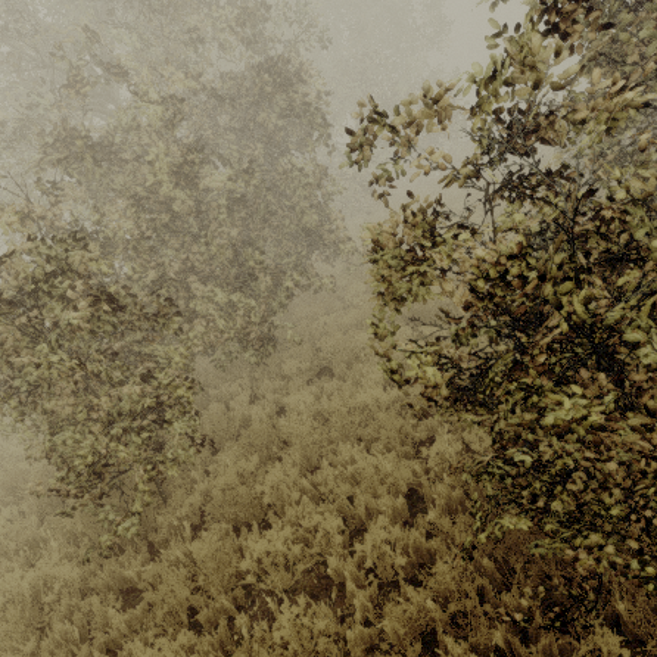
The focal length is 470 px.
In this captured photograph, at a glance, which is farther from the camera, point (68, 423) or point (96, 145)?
point (96, 145)

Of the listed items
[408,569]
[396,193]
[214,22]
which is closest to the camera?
[408,569]

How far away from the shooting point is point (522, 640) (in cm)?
379

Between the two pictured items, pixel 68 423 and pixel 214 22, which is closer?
pixel 68 423

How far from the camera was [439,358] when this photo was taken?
3299 mm

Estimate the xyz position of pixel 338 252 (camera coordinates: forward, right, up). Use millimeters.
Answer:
(12003, 222, 1941)

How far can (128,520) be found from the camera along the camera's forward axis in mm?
4891

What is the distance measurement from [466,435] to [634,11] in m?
4.23

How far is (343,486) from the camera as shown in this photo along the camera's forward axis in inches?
207

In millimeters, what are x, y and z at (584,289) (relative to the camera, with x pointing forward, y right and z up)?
(2085, 1098, 170)

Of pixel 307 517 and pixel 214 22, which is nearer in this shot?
pixel 307 517

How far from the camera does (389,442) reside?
243 inches

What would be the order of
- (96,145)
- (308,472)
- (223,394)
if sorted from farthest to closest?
(223,394) → (96,145) → (308,472)

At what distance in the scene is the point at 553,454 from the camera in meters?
2.77

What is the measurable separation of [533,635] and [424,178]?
26640 mm

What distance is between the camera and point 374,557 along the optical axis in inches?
173

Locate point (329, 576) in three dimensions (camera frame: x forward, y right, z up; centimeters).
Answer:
(475, 0, -247)

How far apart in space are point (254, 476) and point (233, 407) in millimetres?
2164

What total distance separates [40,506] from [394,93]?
2231 cm

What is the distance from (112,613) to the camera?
15.3 feet

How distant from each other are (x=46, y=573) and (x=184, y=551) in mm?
1563

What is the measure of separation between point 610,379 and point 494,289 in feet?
2.12
